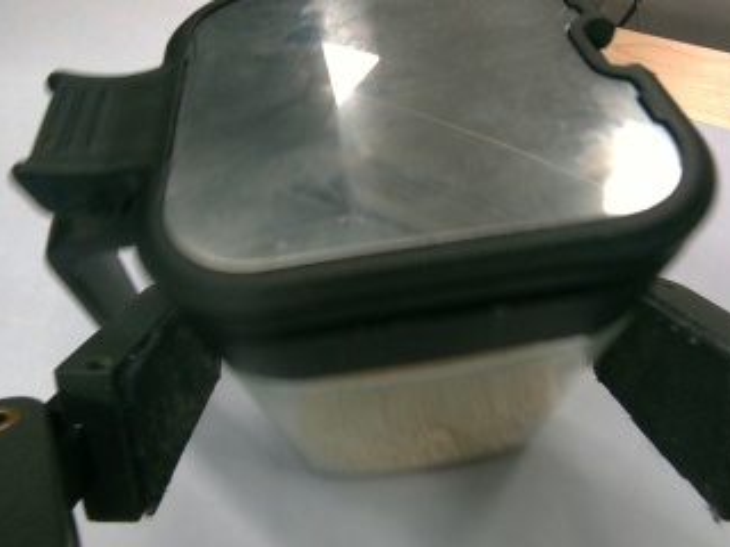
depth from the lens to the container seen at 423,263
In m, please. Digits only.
0.055
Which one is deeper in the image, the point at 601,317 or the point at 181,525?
point at 181,525
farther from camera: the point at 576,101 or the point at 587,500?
point at 587,500
